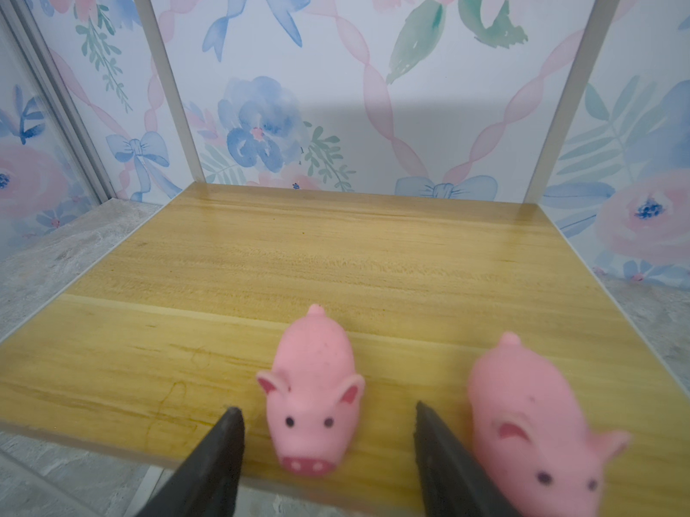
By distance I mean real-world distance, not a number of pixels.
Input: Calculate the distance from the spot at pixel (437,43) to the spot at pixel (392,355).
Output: 37.3cm
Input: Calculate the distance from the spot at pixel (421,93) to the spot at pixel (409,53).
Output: 4.7cm
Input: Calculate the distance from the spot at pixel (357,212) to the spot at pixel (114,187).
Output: 65.2cm
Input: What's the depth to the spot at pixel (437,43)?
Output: 35.5cm
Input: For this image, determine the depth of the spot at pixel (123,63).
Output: 45.6cm
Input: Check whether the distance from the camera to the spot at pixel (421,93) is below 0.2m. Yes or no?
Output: No
